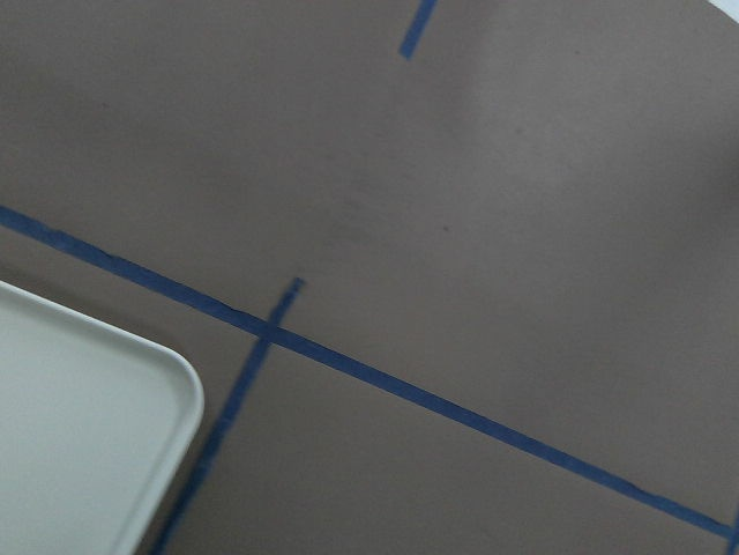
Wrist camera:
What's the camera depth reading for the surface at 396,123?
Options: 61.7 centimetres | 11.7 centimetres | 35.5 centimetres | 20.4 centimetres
35.5 centimetres
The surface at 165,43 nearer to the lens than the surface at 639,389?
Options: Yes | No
Yes
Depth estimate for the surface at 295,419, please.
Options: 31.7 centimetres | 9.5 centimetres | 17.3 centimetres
31.7 centimetres
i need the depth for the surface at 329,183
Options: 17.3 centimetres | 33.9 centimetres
33.9 centimetres
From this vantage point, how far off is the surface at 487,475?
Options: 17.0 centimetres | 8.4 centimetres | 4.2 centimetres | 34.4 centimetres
34.4 centimetres
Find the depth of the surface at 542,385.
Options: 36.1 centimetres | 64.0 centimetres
36.1 centimetres
